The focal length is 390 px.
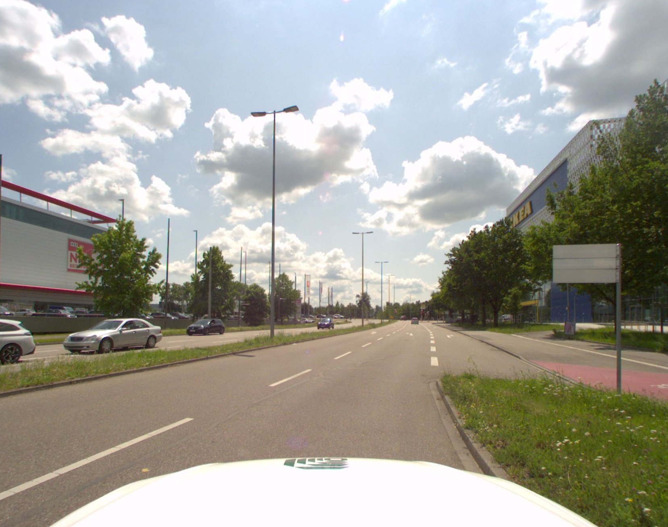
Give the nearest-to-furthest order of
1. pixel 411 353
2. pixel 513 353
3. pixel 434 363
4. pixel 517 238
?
pixel 434 363 < pixel 411 353 < pixel 513 353 < pixel 517 238

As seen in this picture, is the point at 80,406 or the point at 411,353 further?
the point at 411,353

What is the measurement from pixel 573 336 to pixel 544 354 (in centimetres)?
1422

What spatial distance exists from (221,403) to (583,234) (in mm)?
32693

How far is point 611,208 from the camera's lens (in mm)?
24548

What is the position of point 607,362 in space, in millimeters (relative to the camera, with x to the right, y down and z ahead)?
(9683, 3521, 14202)

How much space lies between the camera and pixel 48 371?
25.0 ft

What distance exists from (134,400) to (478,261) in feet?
184

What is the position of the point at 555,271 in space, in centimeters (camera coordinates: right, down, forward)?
(409, 18, 753)

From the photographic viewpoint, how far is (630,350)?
1807cm

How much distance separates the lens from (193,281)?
164ft

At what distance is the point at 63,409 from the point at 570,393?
28.3ft

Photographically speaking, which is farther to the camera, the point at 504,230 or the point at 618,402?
the point at 504,230

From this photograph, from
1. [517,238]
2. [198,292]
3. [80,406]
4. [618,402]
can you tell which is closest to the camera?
[80,406]

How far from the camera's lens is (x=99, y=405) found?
19.0 feet

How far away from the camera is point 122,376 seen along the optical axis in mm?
8505

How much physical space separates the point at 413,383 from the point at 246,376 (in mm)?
4073

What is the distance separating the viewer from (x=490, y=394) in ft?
22.5

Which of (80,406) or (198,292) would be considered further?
(198,292)

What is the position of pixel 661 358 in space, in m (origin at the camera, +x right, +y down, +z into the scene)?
(12.16, 3.55, 15.00)

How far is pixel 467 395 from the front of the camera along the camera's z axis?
655 cm

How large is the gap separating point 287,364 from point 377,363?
306 cm

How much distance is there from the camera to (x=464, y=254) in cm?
5610
